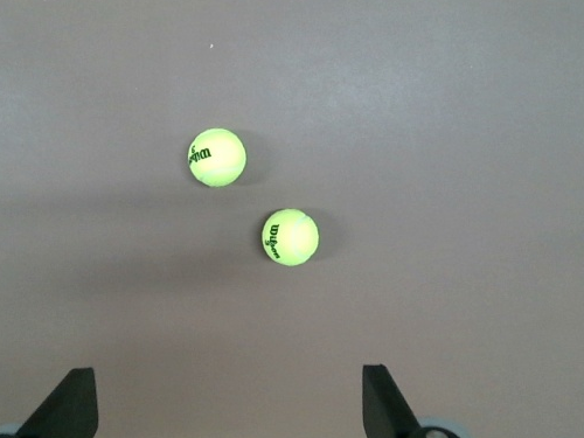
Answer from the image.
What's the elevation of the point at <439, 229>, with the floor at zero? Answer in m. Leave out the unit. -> 0.000
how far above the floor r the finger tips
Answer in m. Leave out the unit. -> 0.420
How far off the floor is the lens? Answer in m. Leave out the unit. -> 0.572
